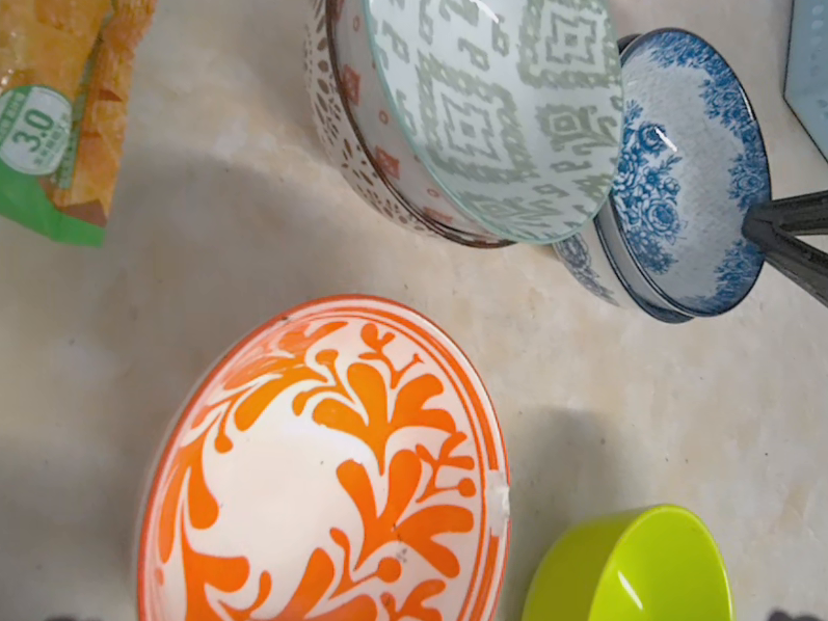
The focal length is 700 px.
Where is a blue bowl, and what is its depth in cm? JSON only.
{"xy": [693, 176], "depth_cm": 32.3}
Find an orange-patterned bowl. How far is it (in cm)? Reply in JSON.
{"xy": [326, 509], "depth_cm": 22.4}
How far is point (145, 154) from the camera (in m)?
0.212
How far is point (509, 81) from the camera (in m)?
0.264
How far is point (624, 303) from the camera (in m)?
0.290
